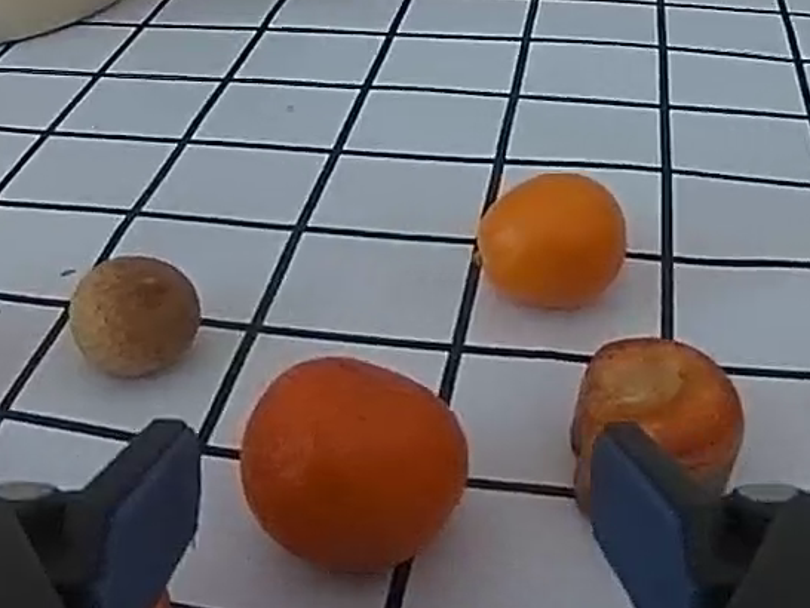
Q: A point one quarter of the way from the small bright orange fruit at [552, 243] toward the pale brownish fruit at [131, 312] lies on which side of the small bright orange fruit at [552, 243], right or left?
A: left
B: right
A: A
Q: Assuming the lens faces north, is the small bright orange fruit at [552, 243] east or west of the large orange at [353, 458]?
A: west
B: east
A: B
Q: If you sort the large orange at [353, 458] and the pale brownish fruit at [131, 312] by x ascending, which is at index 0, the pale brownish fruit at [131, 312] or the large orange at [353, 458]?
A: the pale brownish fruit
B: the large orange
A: A
